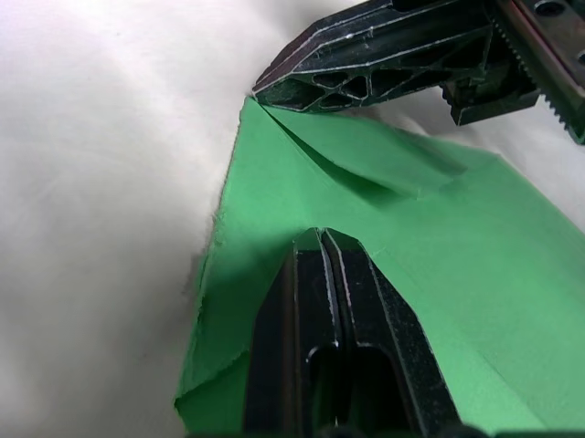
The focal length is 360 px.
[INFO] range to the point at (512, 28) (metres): 0.097
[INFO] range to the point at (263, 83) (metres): 0.115
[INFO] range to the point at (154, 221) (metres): 0.091
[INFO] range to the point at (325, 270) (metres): 0.072
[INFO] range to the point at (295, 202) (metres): 0.103
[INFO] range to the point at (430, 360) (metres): 0.058
